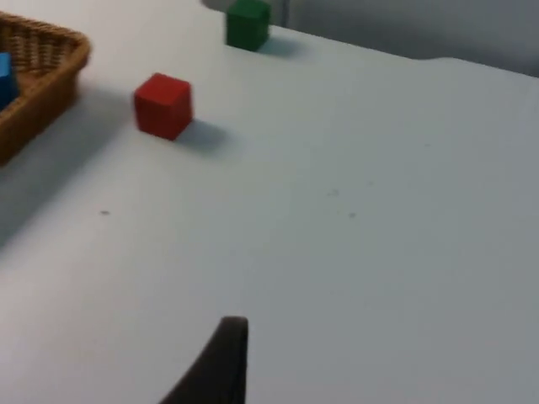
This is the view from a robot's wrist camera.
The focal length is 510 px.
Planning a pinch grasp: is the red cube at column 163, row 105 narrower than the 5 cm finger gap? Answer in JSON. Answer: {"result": false}
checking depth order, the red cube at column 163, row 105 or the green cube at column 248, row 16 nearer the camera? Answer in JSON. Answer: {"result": "red cube"}
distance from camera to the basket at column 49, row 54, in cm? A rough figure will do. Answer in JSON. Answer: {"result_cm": 65}
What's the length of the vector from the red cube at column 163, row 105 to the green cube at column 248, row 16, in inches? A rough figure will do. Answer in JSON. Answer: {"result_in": 9}
